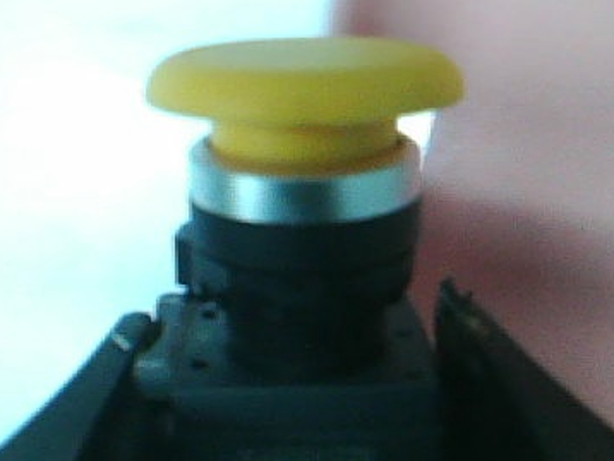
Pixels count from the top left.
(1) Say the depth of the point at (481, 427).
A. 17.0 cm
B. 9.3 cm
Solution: B
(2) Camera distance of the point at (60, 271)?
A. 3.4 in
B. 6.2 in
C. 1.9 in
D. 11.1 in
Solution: D
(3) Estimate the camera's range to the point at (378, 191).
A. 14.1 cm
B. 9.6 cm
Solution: B
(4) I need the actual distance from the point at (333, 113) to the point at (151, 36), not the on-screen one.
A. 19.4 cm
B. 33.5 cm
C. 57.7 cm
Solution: A
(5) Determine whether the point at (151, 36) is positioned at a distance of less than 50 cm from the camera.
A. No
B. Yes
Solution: B
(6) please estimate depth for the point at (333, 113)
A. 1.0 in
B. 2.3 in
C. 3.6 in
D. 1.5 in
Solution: C
